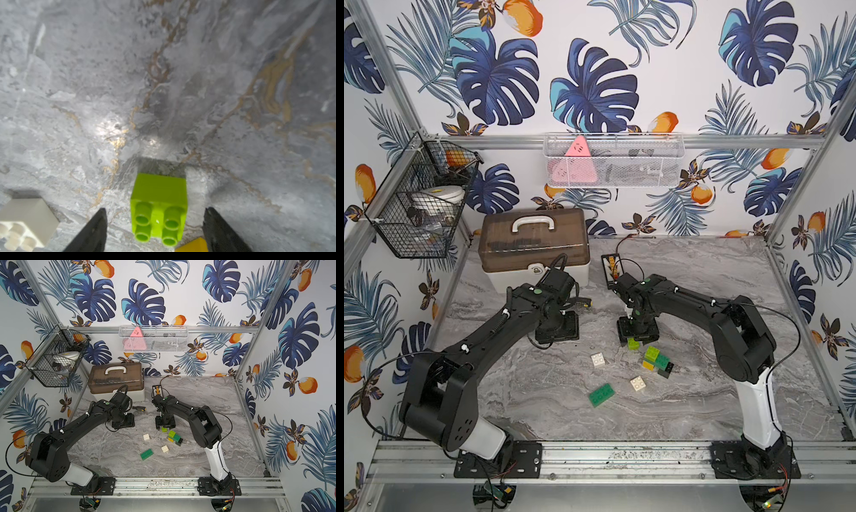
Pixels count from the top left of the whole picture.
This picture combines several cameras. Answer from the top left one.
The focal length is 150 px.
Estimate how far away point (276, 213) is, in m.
0.103
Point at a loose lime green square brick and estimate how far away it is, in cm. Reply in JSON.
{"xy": [158, 201], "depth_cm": 8.0}
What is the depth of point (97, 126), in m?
0.088
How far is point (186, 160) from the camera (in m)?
0.092
